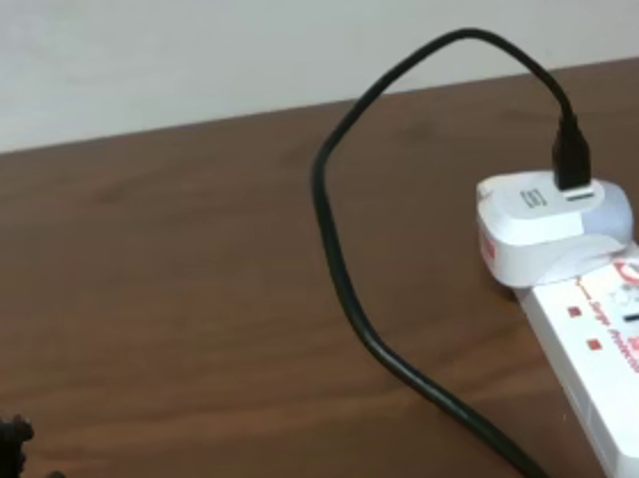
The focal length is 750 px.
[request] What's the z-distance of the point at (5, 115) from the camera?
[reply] ~60.3 centimetres
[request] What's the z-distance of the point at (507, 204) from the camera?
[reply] ~34.4 centimetres
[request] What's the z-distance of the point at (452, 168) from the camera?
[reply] ~49.4 centimetres
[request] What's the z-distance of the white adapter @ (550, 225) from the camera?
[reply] ~33.1 centimetres
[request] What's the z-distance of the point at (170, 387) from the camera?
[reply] ~35.8 centimetres
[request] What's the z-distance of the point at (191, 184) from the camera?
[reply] ~53.0 centimetres
